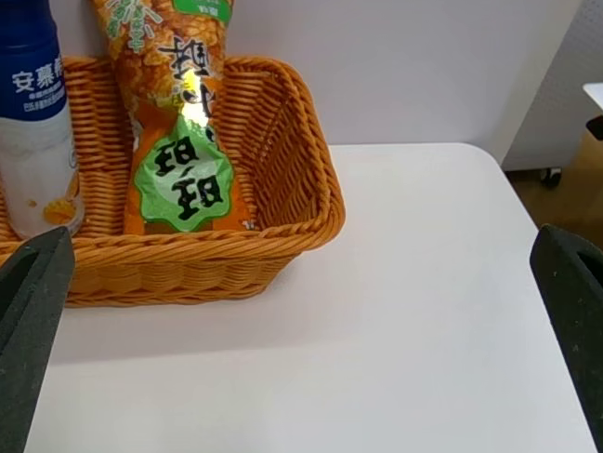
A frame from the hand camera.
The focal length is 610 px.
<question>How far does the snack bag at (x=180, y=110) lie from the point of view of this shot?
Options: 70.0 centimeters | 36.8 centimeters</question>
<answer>36.8 centimeters</answer>
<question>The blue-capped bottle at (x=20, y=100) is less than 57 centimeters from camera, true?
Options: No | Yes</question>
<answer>Yes</answer>
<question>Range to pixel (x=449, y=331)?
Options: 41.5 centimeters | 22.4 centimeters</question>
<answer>41.5 centimeters</answer>
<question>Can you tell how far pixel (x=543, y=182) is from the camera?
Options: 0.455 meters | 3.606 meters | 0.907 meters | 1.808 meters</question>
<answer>1.808 meters</answer>
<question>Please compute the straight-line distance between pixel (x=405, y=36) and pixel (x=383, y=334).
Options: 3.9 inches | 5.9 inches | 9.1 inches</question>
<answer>9.1 inches</answer>
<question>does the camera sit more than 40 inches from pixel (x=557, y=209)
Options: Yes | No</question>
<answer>Yes</answer>
